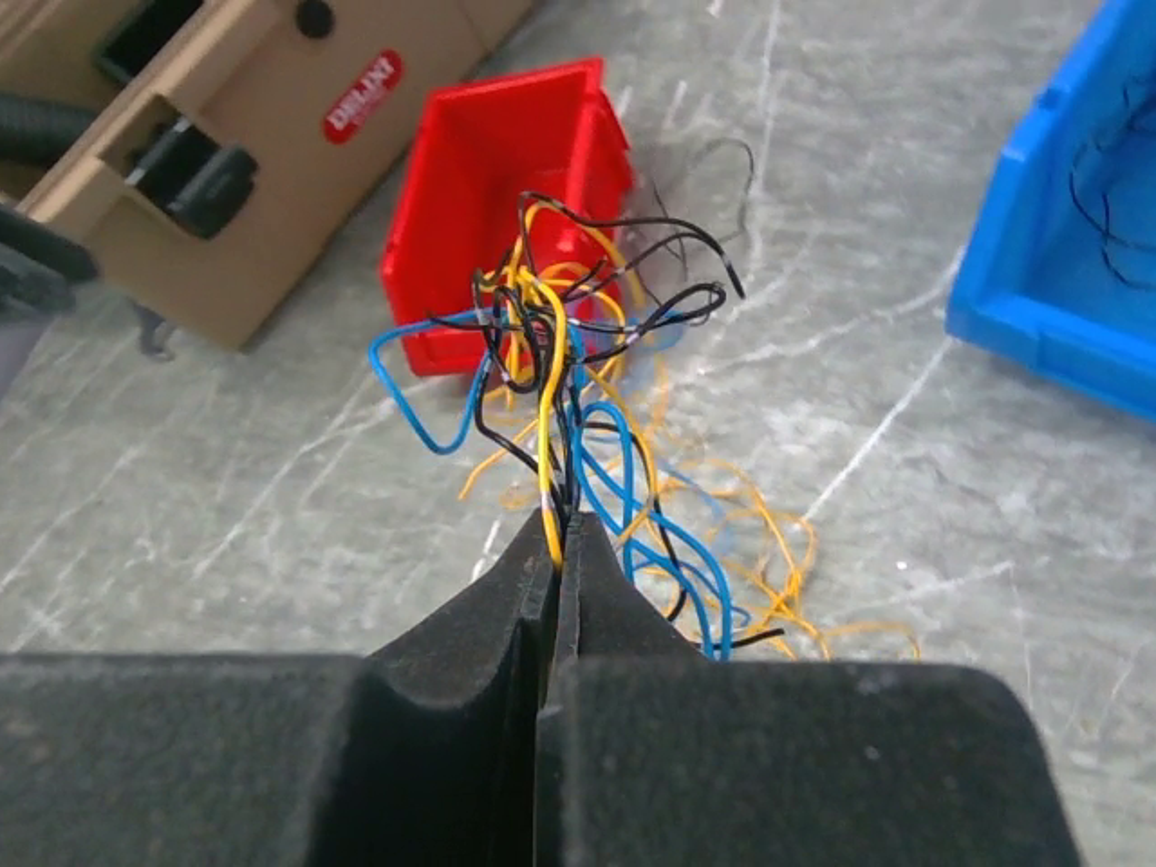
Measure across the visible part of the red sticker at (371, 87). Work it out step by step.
Real span ≈ 7.7 cm
Endpoints: (327, 138), (398, 56)
Span in the image = √((398 - 327)² + (138 - 56)²) = 108 px
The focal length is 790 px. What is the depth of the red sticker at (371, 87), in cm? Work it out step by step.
Depth = focal length · real span / span in the image = 790 · 7.7 / 108 = 56.3 cm
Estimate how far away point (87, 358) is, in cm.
64.2
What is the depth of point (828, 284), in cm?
43.7
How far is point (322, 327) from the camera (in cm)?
56.1
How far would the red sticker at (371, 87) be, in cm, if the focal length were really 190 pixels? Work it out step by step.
Depth = focal length · real span / span in the image = 190 · 7.7 / 108 = 13.5 cm
